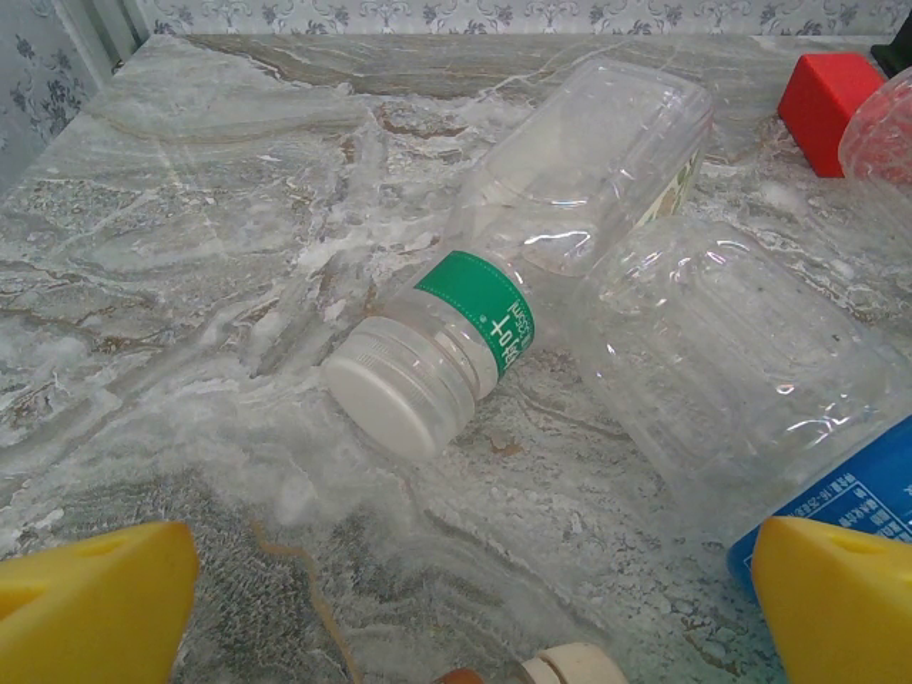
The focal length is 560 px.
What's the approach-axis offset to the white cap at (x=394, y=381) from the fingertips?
5.2 centimetres
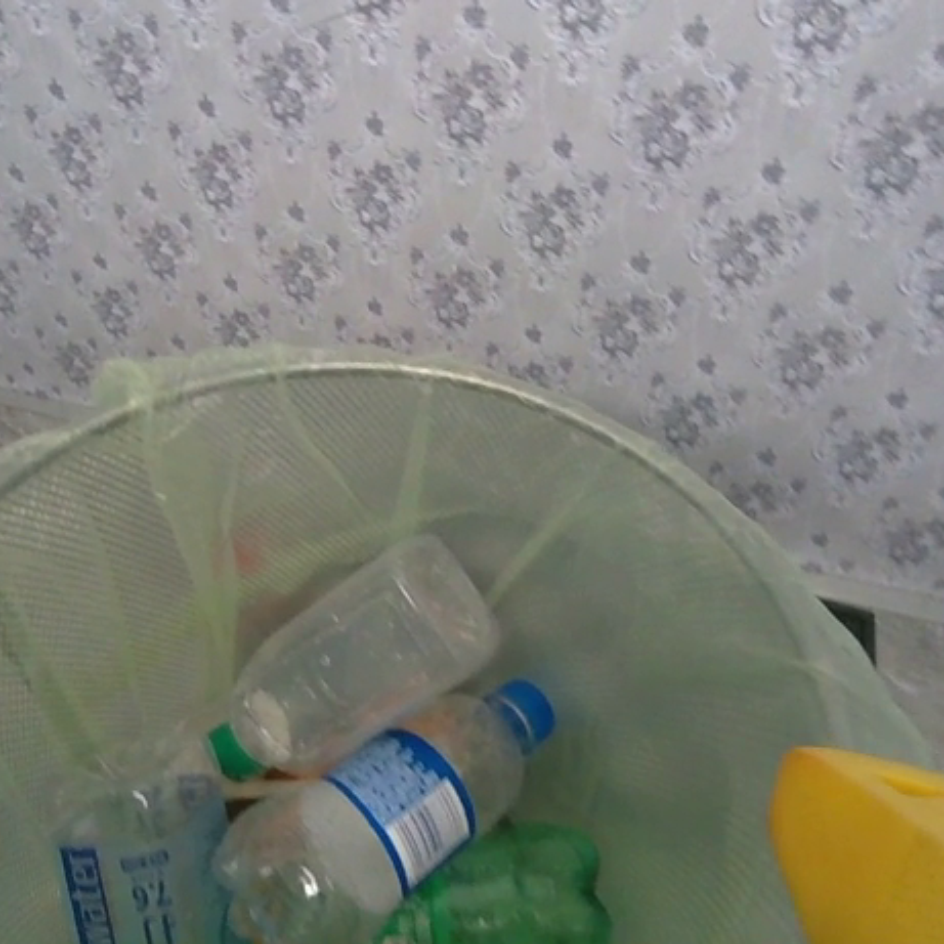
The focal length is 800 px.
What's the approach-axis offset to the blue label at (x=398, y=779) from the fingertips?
15.6 centimetres
